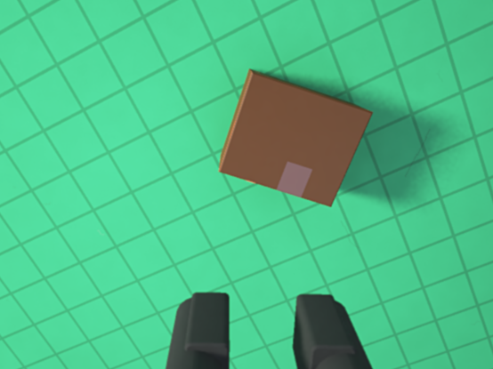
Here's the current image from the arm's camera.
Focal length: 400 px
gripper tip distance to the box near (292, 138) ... 0.121 meters.
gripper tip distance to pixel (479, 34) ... 0.214 meters.
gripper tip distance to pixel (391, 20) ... 0.192 meters.
